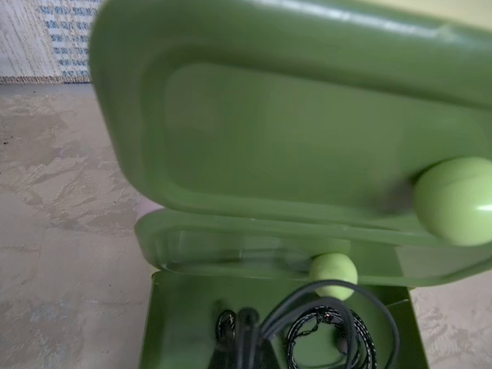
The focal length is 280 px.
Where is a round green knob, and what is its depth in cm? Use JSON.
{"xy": [465, 191], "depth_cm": 6.9}
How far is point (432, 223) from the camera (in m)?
0.077
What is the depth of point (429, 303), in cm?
27.0
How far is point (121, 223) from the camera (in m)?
0.252
